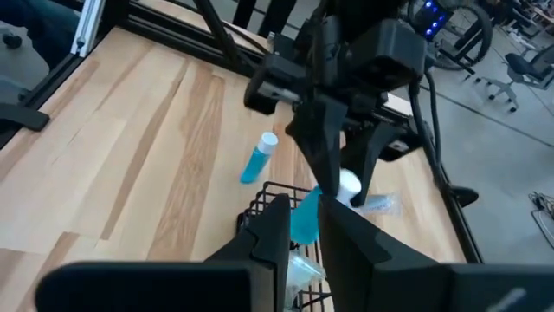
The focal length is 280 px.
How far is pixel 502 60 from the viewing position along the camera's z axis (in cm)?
466.0

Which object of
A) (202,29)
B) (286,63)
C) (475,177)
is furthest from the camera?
(475,177)

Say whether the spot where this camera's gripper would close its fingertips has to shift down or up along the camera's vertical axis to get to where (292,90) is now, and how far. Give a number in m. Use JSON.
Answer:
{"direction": "up", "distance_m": 0.075}

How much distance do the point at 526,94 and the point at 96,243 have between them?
6.56 m

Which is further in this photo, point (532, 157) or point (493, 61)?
point (493, 61)

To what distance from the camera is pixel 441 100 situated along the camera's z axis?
338.2cm

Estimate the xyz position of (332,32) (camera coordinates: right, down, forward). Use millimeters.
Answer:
(55, -122, 274)

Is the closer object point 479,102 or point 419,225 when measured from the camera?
point 419,225

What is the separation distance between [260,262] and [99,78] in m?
0.47

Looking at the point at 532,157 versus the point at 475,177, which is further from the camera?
the point at 532,157

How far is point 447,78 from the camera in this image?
3923 millimetres

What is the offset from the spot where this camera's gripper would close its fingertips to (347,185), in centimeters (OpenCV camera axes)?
(4.6, 0.4, 11.5)

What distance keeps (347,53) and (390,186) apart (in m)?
0.38

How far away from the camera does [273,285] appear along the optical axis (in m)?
0.06

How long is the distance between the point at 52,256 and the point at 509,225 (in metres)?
3.03

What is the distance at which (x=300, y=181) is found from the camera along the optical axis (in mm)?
469

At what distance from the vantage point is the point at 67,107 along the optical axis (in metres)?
0.37

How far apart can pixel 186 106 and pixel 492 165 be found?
3401 millimetres

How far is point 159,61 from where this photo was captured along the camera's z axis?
499 millimetres

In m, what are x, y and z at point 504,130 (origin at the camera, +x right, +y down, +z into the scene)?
(2.920, -0.342, 3.578)

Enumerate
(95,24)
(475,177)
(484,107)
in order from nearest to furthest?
(95,24) → (475,177) → (484,107)

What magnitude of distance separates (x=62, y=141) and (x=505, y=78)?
586.1cm

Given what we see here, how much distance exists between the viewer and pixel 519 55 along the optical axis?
4.23 metres

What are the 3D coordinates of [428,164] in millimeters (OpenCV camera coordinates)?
(359, 17, 664)

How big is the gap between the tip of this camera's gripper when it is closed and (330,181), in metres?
0.12

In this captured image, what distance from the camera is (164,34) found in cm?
52.4

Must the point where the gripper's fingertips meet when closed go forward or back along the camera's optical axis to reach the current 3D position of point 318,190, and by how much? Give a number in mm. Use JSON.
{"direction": "forward", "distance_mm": 132}
